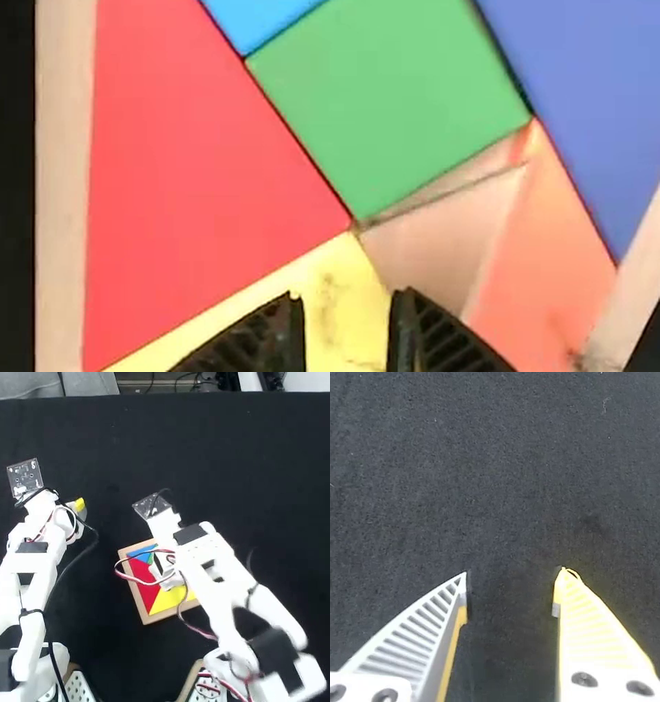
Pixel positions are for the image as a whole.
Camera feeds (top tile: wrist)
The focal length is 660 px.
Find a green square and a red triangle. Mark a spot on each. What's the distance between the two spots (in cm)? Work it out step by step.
Green square: pixel (388, 94), depth ~ 12.3 cm
Red triangle: pixel (182, 165), depth ~ 13.1 cm
Gap in the image plane ~ 4.2 cm
Depth gap = 13.1 - 12.3 = 0.8 cm
Total distance = sqrt(gap in the image plane**2 + depth gap**2) = sqrt(4.2**2 + 0.8**2) = 4.3 cm
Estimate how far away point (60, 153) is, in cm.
13.0
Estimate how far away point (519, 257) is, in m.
0.139
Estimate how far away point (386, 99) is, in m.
0.124
